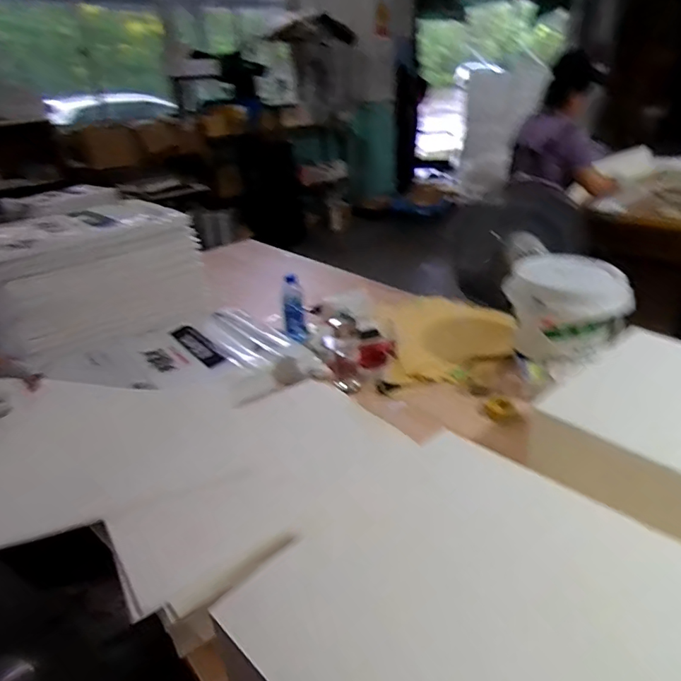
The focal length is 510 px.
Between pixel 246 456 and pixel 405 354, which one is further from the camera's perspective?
pixel 405 354

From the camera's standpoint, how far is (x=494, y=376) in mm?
1269

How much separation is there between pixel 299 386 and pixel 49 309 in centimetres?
73.1

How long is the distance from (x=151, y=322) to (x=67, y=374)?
0.957ft

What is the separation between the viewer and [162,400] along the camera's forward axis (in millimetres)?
1209

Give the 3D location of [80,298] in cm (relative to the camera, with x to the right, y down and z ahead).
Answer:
(-72.8, -11.8, 144.0)

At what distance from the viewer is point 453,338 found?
1668 millimetres

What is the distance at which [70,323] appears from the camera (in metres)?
1.42

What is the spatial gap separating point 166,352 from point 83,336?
0.23 metres

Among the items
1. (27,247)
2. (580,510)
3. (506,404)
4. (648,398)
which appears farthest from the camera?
(27,247)

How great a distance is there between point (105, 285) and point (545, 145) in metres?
1.93

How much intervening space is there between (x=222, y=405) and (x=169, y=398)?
0.13 meters

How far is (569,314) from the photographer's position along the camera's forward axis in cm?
119.6

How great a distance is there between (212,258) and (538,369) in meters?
1.51

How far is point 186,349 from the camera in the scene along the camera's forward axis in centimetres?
154.5

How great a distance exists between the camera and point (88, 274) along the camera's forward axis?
1434mm

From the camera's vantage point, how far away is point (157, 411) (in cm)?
118.8

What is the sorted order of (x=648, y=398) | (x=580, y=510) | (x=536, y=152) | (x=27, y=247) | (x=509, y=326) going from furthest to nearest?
(x=536, y=152) → (x=509, y=326) → (x=27, y=247) → (x=648, y=398) → (x=580, y=510)

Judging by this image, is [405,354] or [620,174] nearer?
[405,354]

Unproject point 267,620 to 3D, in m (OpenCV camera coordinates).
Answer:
(-0.093, 0.355, 0.650)

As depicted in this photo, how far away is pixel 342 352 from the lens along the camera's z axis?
1.32 meters

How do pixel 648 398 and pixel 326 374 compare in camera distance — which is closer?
pixel 648 398

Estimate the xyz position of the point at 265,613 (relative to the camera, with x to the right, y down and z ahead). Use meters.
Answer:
(-0.096, 0.351, 0.660)
